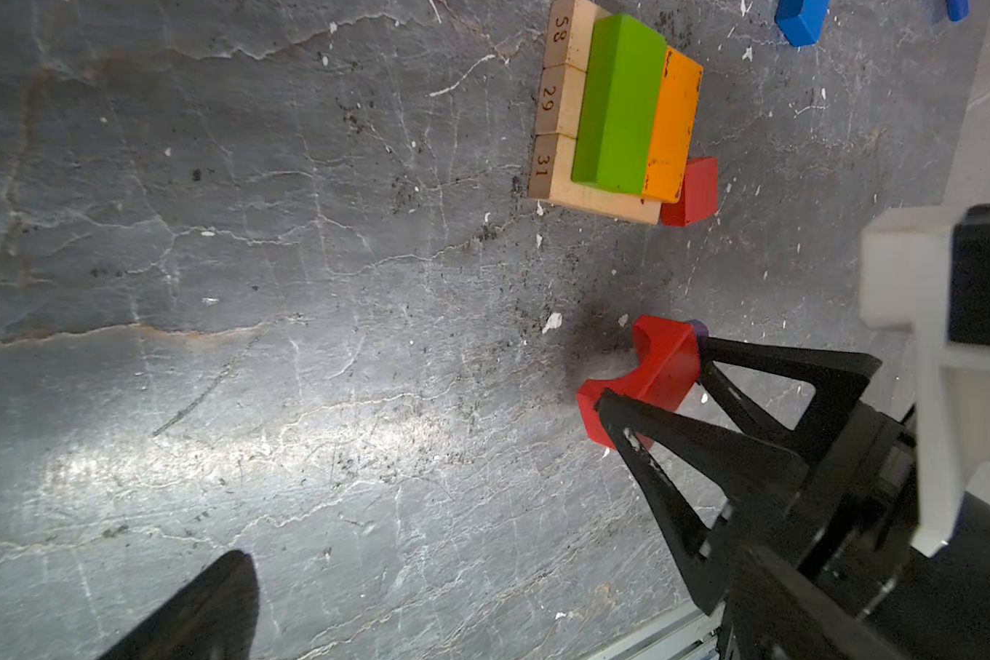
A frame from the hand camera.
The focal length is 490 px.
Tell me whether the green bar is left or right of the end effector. right
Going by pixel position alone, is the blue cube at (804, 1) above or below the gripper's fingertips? above
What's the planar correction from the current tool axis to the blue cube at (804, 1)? 18.7 cm to the right and 10.6 cm up
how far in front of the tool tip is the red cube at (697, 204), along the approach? 19.2 cm
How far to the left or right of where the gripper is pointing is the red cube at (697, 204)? 11.0 cm to the right
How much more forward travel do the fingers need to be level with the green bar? 14.4 cm
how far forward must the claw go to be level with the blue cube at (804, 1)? 27.0 cm
